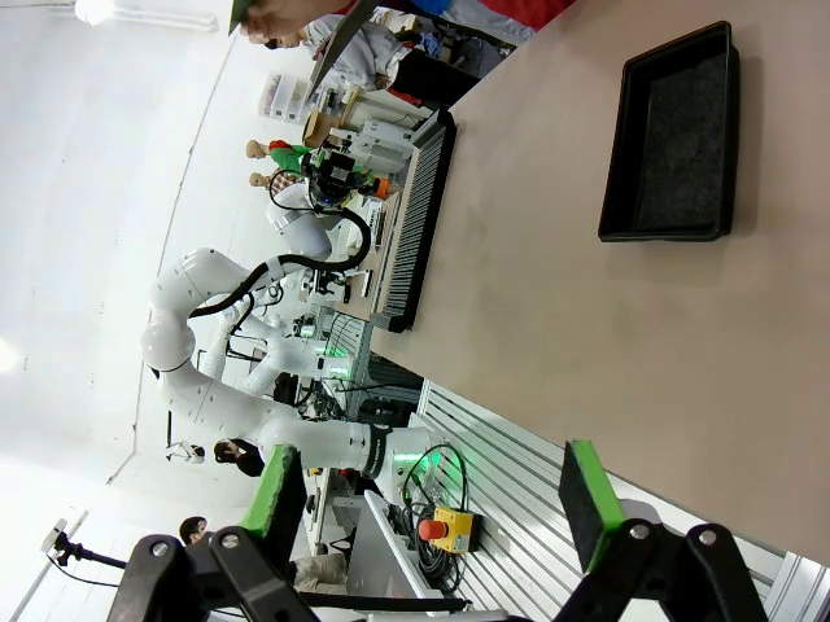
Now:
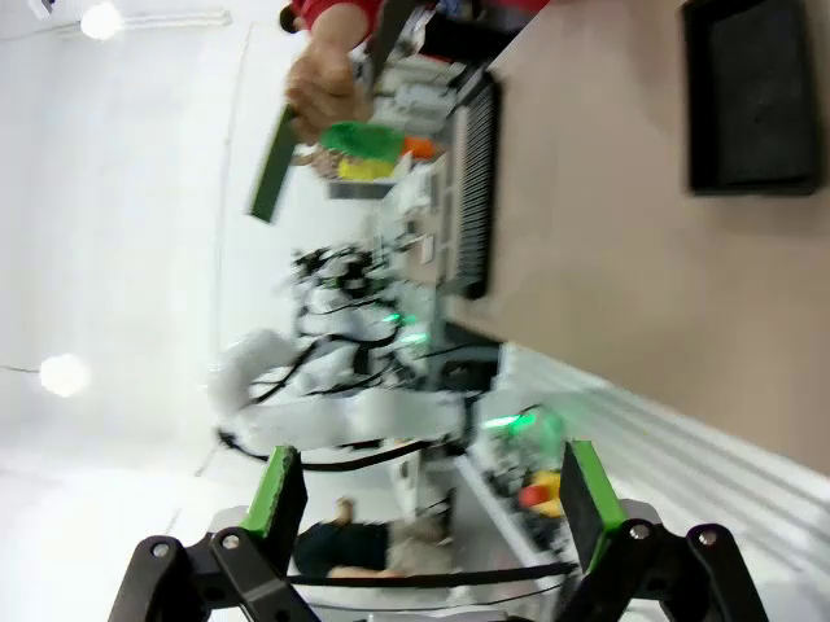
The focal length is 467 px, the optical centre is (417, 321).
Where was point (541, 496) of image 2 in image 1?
[439, 533]
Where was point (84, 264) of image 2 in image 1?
[31, 246]
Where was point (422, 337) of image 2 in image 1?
[345, 371]
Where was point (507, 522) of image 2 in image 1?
[404, 559]
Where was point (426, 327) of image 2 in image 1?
[351, 361]
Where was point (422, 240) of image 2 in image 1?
[361, 274]
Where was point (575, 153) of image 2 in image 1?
[508, 198]
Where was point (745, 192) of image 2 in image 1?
[653, 235]
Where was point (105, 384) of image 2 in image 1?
[31, 371]
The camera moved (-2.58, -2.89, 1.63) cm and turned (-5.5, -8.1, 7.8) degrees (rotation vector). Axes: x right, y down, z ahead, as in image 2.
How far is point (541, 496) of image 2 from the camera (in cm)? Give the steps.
Same point in image 1: (439, 533)
Lens distortion: too large to triangulate
Estimated depth: about 77.1 cm
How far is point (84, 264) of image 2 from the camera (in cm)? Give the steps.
Same point in image 1: (31, 246)
Lens distortion: too large to triangulate
Estimated depth: about 450.8 cm
